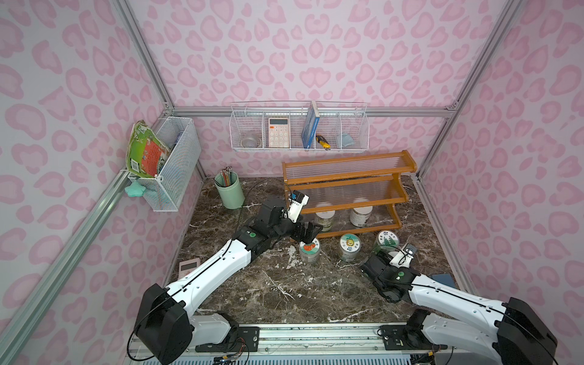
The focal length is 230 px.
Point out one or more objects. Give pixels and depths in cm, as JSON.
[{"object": "green red snack bag", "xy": [146, 155], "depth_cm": 75.1}, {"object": "mint green star toy", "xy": [135, 189], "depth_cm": 63.7}, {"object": "yellow black tool", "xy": [323, 142], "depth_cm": 94.8}, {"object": "coloured pencils bundle", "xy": [226, 171], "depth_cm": 100.8}, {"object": "white mesh side basket", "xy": [164, 191], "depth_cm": 73.8}, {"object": "clear glass bowl", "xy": [250, 142], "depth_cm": 97.2}]
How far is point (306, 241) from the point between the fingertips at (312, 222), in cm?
10.1
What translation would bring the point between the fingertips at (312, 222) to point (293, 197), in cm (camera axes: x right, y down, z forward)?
-6.1, -8.7, -9.5
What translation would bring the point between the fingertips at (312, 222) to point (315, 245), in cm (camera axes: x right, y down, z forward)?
1.6, 10.0, 10.1
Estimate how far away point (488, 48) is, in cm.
78.6
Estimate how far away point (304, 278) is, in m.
0.884
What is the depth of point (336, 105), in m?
0.978
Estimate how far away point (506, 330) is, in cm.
41.3
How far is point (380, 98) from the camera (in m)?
0.957
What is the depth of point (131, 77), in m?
0.762
